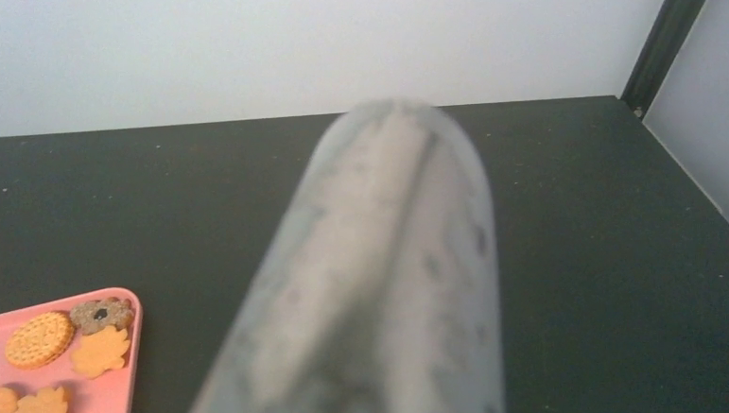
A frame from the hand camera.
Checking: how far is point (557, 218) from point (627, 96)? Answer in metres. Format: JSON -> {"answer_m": 0.301}
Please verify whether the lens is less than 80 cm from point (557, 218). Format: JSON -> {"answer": true}
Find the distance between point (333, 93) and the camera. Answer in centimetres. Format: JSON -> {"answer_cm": 56.2}
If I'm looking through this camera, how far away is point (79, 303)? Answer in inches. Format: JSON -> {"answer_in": 13.9}
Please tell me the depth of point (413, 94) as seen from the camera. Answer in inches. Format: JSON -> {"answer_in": 22.4}
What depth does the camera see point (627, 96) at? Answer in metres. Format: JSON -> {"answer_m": 0.574}
